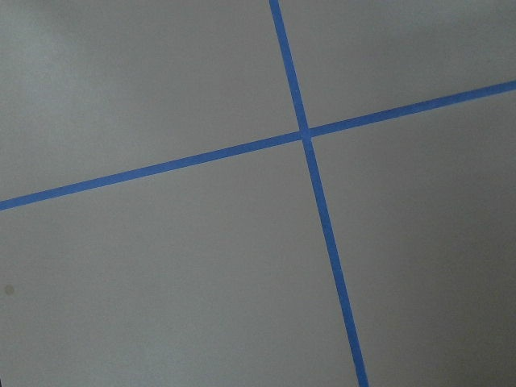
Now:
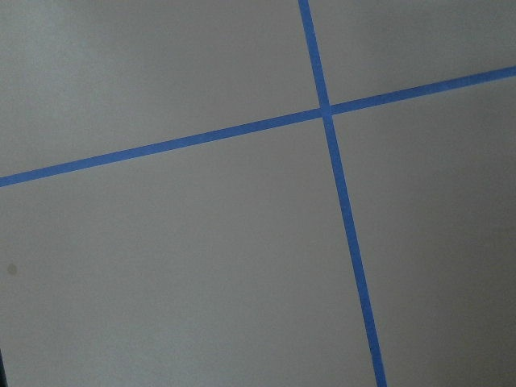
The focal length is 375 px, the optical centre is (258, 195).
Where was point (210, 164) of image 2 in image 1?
[197, 185]
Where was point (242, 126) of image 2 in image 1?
[226, 149]
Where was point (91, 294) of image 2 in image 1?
[85, 312]
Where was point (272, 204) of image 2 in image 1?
[257, 222]
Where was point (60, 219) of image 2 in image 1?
[56, 241]
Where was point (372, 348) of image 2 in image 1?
[355, 359]
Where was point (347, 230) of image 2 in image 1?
[328, 246]
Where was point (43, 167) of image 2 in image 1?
[39, 191]
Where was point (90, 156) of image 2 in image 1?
[84, 181]
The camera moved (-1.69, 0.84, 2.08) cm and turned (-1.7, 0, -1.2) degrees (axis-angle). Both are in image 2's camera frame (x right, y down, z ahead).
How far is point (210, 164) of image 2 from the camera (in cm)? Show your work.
Match in image 1: (197, 185)
Lens distortion: small
With the camera's turn undone = (197, 185) rotated by (1.7, 0, 1.2) degrees = (197, 173)
Shift in x = 197 - 210 = -13 px
Pixels from centre = 197 - 258 = -61 px
Depth = (focal length × move right - pixels from centre × move ahead) / shift = (375 × (-1.69) - (-61) × 2.08) / (-13) = (-633.75 - (-126.88)) / (-13) = -506.87 / (-13) = 39.0 cm
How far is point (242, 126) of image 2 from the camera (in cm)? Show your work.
Match in image 1: (226, 149)
Lens distortion: small
With the camera's turn undone = (226, 149) rotated by (1.7, 0, 1.2) degrees = (227, 137)
Shift in x = 227 - 242 = -15 px
Pixels from centre = 227 - 258 = -31 px
Depth = (focal length × move right - pixels from centre × move ahead) / shift = (375 × (-1.69) - (-31) × 2.08) / (-15) = (-633.75 - (-64.48)) / (-15) = -569.27 / (-15) = 38.0 cm
